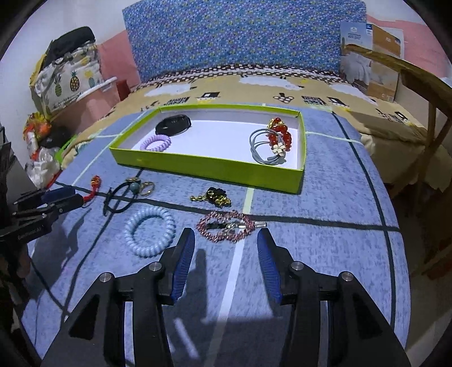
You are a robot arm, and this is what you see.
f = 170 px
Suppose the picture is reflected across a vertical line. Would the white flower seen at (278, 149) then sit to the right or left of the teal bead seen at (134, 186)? left
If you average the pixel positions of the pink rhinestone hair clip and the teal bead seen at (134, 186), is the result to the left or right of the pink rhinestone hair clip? left
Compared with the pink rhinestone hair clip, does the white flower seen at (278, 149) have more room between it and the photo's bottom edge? yes
